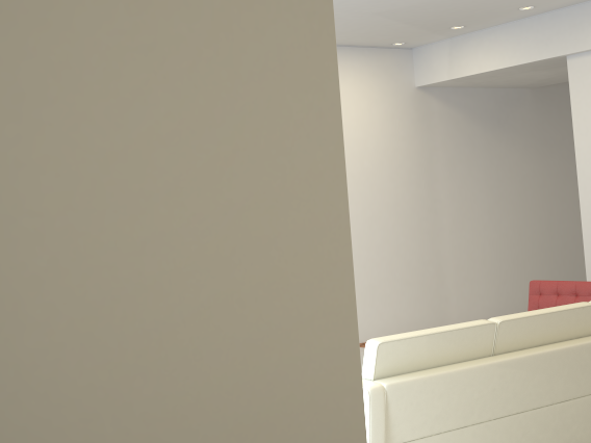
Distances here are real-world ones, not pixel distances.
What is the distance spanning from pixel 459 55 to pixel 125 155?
8.26 m

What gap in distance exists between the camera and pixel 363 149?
9.75 m

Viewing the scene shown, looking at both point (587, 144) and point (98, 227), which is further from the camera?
point (587, 144)

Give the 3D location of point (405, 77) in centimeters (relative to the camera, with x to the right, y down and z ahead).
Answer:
(120, -158, 1012)

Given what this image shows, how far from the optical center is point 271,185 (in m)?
2.00

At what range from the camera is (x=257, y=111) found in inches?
78.2

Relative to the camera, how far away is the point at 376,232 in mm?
9807

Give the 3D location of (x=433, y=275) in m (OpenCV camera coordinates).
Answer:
(1.50, 0.58, 10.27)

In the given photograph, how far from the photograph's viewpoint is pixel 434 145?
407 inches

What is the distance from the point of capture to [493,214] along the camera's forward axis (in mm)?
10841

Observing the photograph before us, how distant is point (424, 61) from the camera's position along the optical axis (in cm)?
1007

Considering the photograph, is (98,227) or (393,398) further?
(393,398)

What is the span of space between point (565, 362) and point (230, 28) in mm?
3501

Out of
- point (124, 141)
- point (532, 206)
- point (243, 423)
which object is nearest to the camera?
point (124, 141)

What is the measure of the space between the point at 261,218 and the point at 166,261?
0.25 metres

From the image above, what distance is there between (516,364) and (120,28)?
133 inches

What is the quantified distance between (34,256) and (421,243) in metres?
8.69

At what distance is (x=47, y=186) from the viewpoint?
5.59 ft

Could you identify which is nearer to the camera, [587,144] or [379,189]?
[587,144]

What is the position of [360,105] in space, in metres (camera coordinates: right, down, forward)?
(0.68, -1.23, 9.74)

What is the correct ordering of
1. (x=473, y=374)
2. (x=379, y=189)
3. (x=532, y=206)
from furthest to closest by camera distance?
(x=532, y=206), (x=379, y=189), (x=473, y=374)

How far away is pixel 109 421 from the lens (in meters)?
1.77

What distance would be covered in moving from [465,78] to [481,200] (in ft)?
5.29
